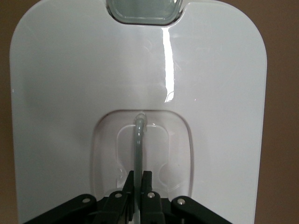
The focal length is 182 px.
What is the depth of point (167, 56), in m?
0.167
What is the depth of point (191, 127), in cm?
17.8
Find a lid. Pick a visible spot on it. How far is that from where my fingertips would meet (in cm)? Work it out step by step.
Where the fingertips would meet: at (139, 182), depth ≈ 16.4 cm
Lid: at (70, 93), depth ≈ 17.0 cm
Ahead = object depth − fingertip depth = 17.0 − 16.4 = 0.6 cm
Right of the fingertips ≈ -6.6 cm
Down from the fingertips ≈ -8.2 cm
Distance = √(ahead² + right² + down²) = √(0.6² + (-6.6)² + (-8.2)²) = 10.5 cm
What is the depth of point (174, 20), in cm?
16.3
